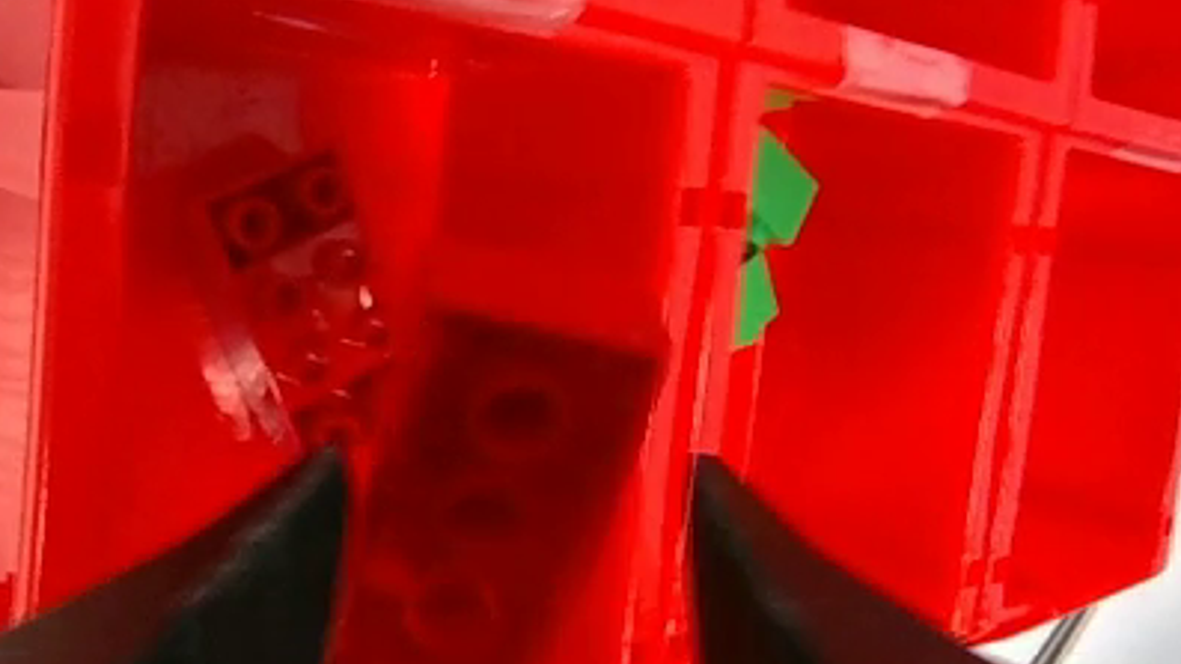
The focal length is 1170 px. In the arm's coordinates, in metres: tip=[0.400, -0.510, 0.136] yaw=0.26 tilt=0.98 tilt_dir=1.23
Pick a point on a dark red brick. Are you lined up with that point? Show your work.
Dark red brick: at (316, 311)
Where the gripper would land if lowered vertically: (176, 359)
Error right in the picture ~ 0.025 m
Error up in the picture ~ 0.009 m
Picture right, in the arm's axes = (cos(yaw), sin(yaw)) = (cos(0.26), sin(0.26)) = (0.966, 0.257)
Picture up, in the arm's axes = (-sin(yaw), cos(yaw)) = (-0.257, 0.966)
Move = error right * picture right + error up * picture up = 0.025 * (0.966, 0.257) + 0.009 * (-0.257, 0.966) = (0.022, 0.015) m
Goal = tip + move = (0.400, -0.510) + (0.022, 0.015) = (0.422, -0.495) m
Length of the move = sqrt(0.022**2 + 0.015**2) = 0.027 m
Lined up (within 0.02 m)? 0.027 >= 0.02, so no
